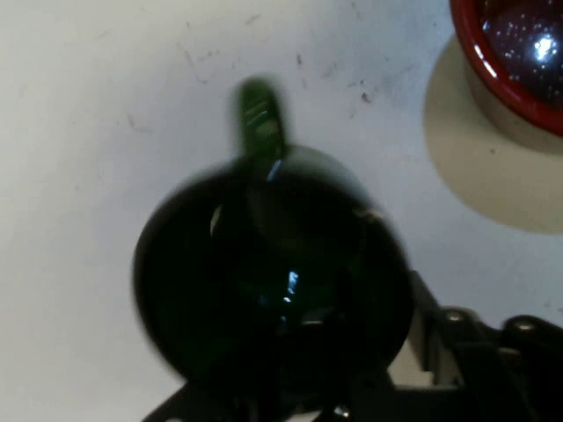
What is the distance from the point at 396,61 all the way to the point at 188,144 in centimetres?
11.4

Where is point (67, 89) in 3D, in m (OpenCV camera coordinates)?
(-0.120, -0.068, 0.300)

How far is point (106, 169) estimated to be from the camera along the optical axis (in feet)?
0.977

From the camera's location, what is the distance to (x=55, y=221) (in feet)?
1.012

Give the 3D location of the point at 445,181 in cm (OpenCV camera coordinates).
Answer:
(7.5, -1.3, 24.6)

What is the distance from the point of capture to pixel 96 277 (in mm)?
304

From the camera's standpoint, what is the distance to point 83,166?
0.301 meters

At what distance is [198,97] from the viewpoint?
280 millimetres

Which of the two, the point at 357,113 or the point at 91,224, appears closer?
the point at 357,113

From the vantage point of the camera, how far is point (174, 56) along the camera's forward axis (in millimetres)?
282

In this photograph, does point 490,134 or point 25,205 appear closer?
point 490,134

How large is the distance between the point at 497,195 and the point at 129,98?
194 mm

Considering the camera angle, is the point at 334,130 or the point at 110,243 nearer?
the point at 334,130

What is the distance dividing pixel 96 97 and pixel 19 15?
6.8 cm

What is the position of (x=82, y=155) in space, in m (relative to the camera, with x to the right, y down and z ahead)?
(-0.112, -0.031, 0.301)

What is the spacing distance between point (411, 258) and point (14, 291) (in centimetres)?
23.1

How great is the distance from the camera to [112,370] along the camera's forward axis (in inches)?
12.00

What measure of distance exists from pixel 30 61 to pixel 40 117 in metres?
0.032

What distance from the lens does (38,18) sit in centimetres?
30.3

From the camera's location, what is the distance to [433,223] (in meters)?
0.248

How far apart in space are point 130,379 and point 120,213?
9.4 cm
